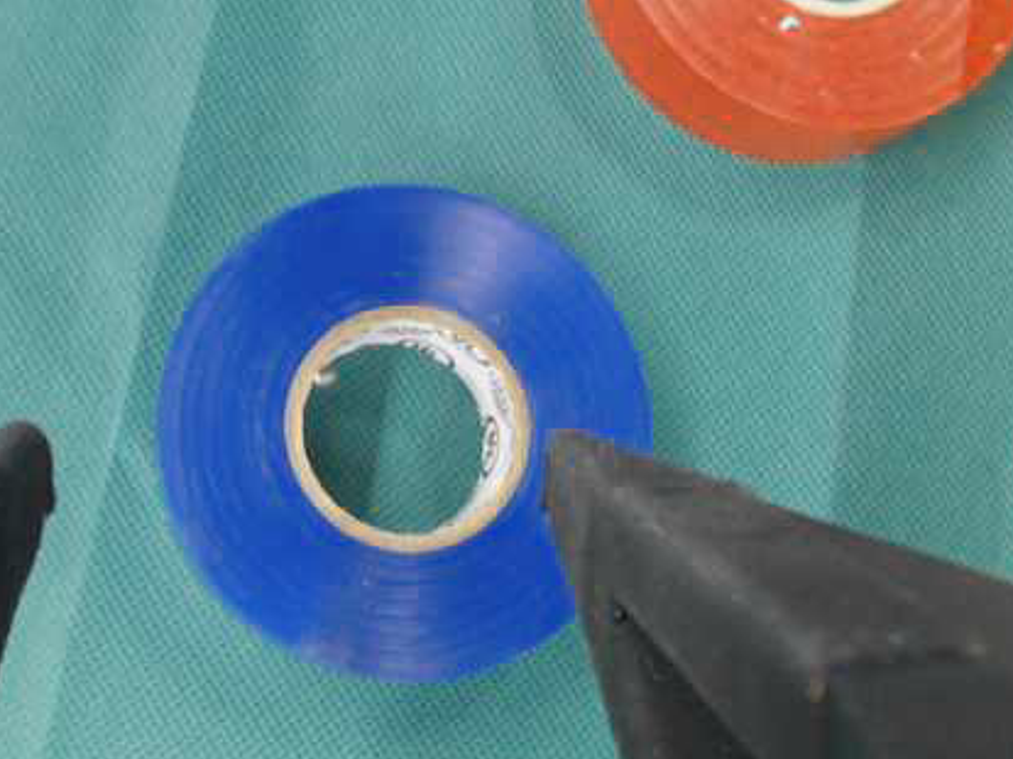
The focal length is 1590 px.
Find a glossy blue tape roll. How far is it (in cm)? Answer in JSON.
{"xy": [434, 272], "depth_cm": 24.1}
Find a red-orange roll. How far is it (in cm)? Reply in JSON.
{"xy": [776, 72], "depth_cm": 25.3}
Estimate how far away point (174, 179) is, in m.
0.26
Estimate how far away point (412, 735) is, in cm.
24.7
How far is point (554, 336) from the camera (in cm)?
24.2
